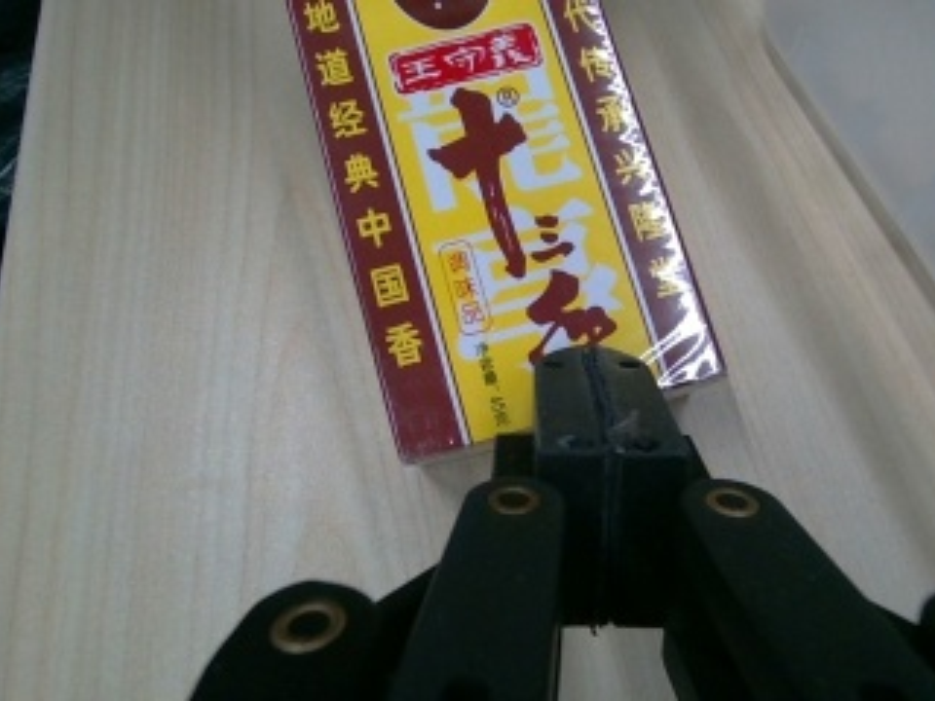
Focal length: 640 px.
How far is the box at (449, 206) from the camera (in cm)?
11.3
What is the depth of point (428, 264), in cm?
10.8
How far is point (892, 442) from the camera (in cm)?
12.7
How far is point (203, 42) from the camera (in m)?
0.176
